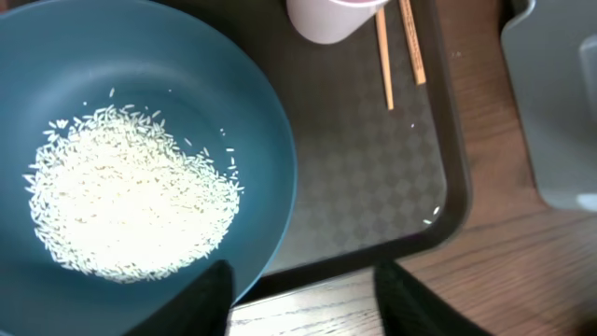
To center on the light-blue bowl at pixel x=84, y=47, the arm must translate left.
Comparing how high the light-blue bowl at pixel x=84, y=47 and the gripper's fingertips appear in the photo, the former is higher.
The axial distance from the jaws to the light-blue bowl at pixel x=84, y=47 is 13.7 centimetres.
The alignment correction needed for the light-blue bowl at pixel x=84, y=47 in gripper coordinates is 13.9 centimetres left and 5.7 centimetres up.
